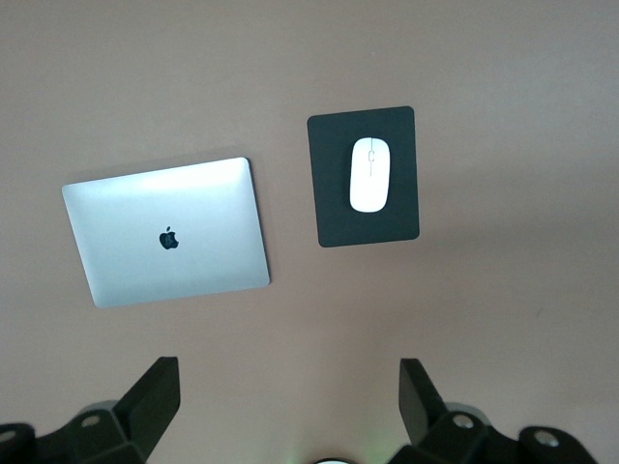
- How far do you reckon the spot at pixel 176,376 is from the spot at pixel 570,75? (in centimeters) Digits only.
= 67.1
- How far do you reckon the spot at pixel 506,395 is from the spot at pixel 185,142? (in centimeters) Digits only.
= 70.9
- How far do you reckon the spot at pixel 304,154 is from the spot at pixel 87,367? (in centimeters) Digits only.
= 54.4
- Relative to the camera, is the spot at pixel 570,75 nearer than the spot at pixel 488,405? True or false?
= True.
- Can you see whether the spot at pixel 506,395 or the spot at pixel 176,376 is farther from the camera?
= spot at pixel 506,395
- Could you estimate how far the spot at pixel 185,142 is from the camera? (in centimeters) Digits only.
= 58.6
